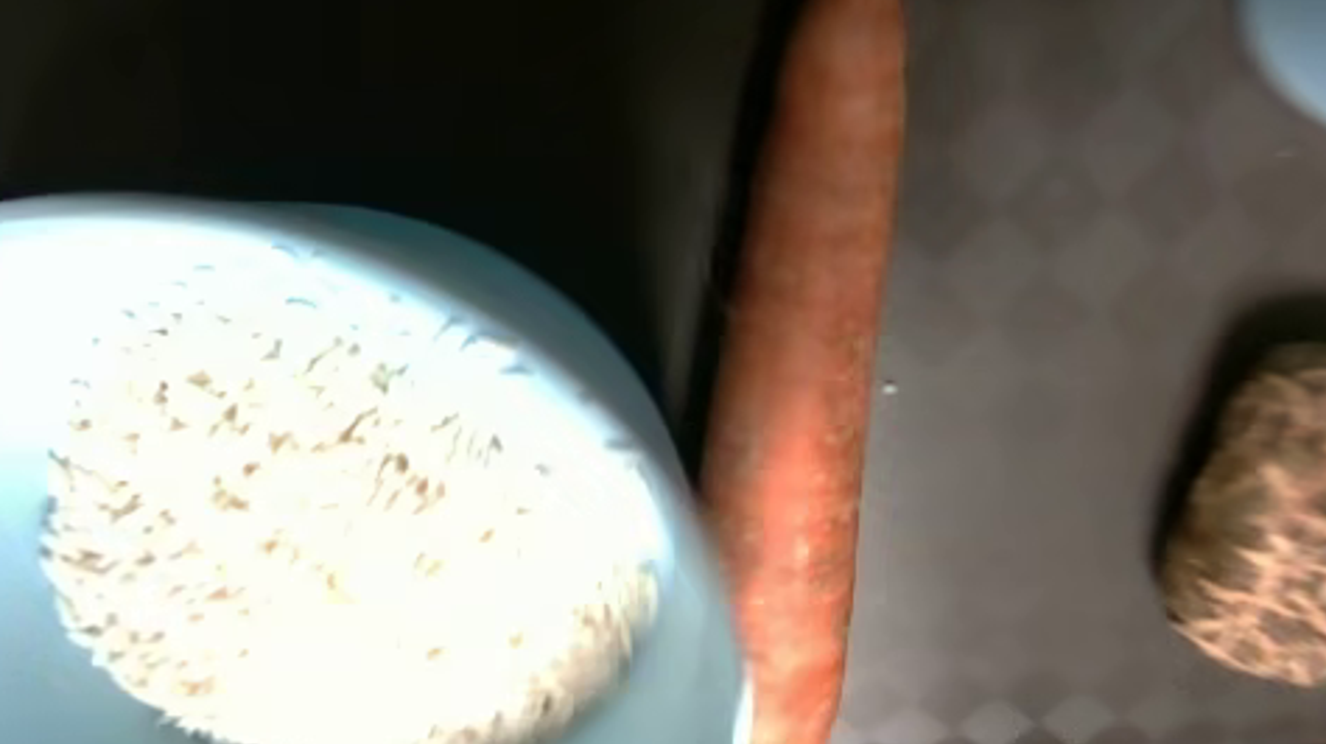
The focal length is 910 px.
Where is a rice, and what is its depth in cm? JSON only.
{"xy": [348, 583], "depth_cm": 14.1}
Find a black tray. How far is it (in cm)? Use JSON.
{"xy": [1139, 216], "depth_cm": 13.6}
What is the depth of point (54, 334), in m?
0.119
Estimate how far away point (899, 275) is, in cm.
13.9
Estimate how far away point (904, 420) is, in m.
0.151
